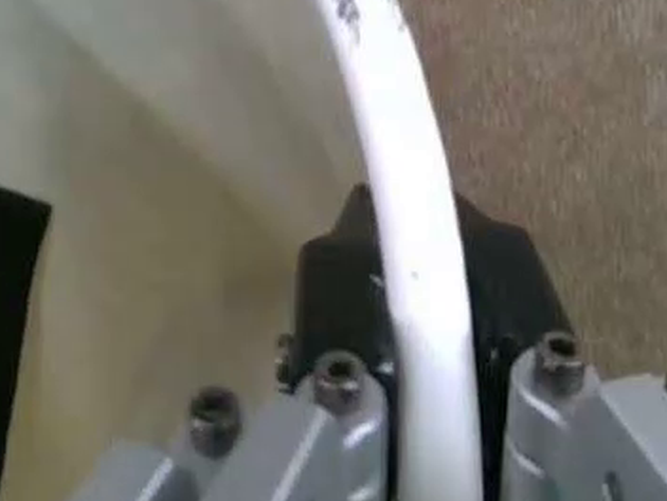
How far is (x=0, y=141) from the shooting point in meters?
0.197

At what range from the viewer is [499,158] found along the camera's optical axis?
355 millimetres

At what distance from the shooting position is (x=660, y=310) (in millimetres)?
323

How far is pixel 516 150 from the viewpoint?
35.3cm

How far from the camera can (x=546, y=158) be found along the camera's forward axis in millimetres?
348

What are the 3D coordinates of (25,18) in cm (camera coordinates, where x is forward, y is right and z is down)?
(18.0, -9.2, -5.2)

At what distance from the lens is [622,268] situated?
1.084 ft

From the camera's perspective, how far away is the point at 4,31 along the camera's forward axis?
0.181 meters

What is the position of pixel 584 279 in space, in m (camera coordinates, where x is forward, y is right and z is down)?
(0.334, 0.136, 0.012)

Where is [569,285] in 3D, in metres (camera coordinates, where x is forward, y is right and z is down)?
(0.336, 0.128, 0.014)

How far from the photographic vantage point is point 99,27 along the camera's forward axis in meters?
0.181

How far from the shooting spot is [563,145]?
347 millimetres
